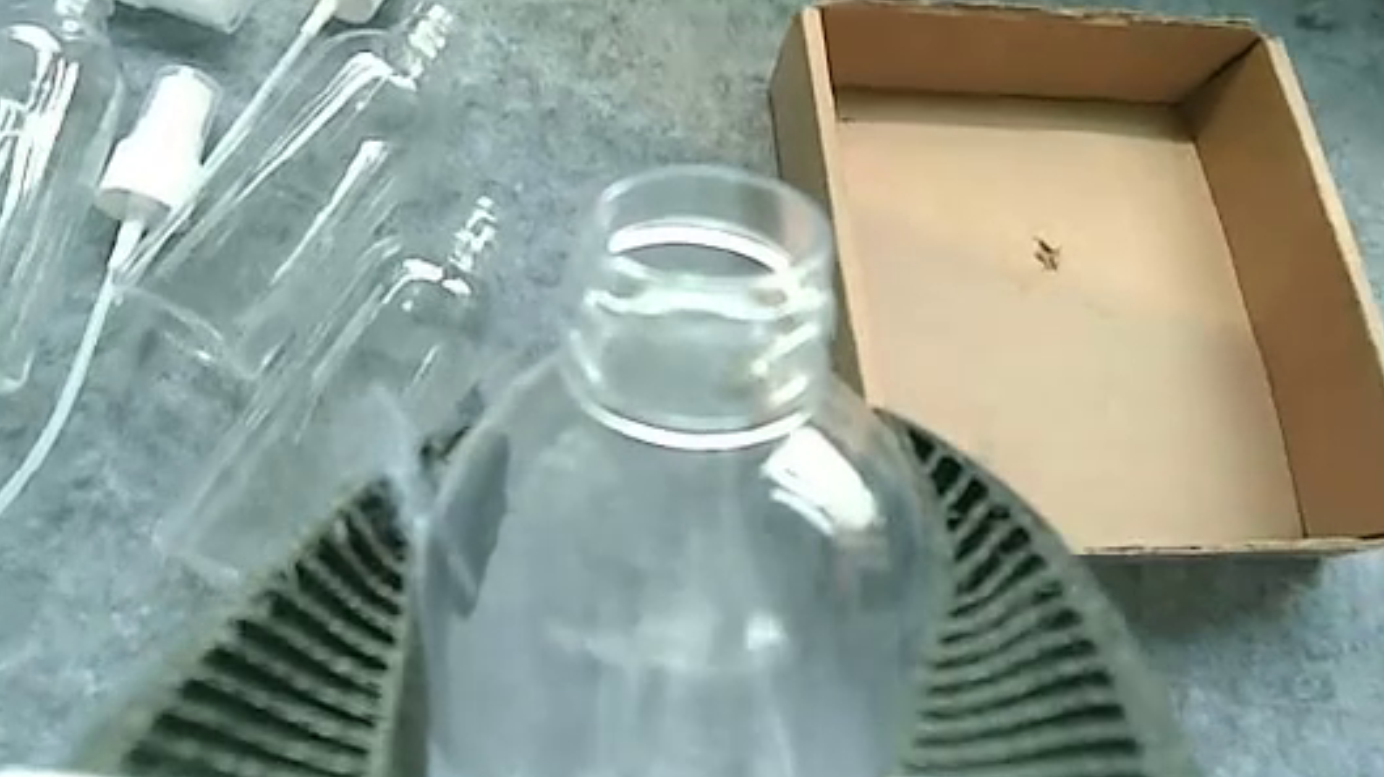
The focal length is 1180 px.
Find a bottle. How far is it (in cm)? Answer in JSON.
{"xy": [684, 579], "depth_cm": 10.4}
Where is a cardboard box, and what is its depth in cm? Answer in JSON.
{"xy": [1102, 260], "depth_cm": 34.9}
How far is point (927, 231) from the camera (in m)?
0.342
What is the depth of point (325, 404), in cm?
29.0
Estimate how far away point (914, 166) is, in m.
0.351
